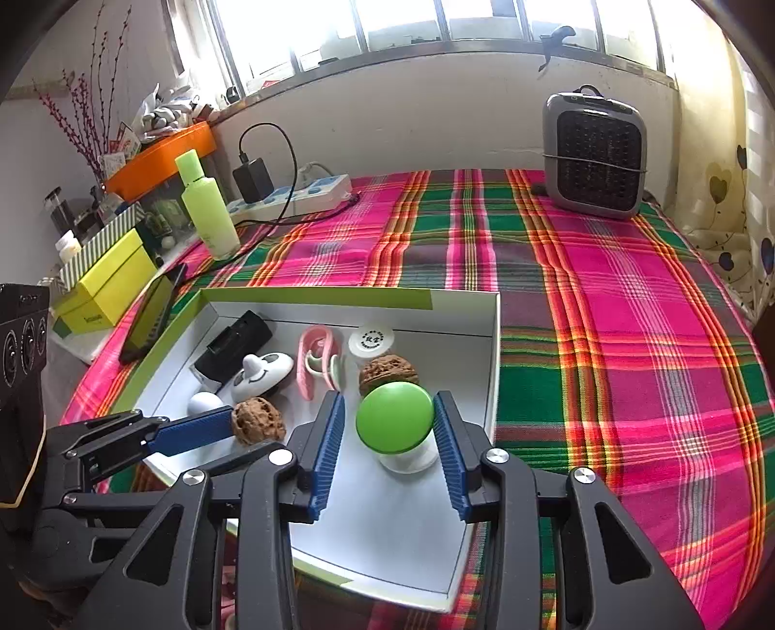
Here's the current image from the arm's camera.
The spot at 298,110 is 5.7 inches above the tabletop.
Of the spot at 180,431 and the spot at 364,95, the spot at 364,95 is higher.
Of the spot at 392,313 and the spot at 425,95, the spot at 392,313 is lower.
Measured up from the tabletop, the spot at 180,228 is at 0.9 inches.
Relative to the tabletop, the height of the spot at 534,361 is 0.0 inches.
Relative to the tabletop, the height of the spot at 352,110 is 4.5 inches.
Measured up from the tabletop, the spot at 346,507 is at 0.0 inches.
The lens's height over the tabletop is 5.5 inches.
